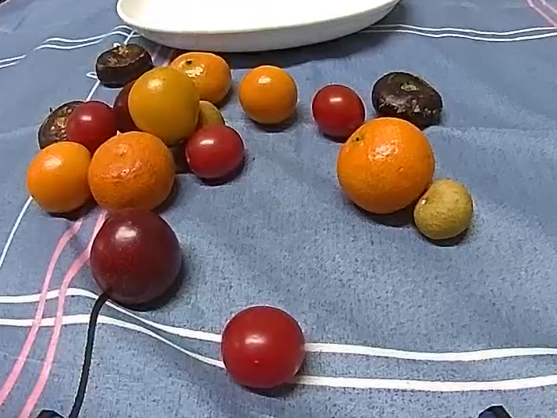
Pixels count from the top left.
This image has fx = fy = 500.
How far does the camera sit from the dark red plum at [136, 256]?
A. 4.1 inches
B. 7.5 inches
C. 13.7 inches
B
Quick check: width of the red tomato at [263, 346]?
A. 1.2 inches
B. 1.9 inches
A
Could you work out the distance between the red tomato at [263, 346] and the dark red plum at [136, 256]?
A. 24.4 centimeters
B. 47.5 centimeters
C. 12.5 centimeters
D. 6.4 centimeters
D
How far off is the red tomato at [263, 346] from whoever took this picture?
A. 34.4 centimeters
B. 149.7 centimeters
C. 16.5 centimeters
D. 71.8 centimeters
C
